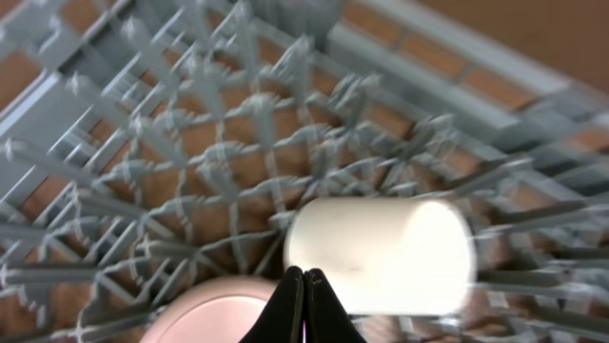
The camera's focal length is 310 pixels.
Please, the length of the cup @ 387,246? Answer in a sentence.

Taking its longest dimension, the cup @ 387,246 measures about 103mm.

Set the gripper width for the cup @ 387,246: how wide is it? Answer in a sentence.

The breadth of the cup @ 387,246 is about 60mm.

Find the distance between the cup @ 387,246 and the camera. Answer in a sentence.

The distance between the camera and the cup @ 387,246 comes out to 153mm.

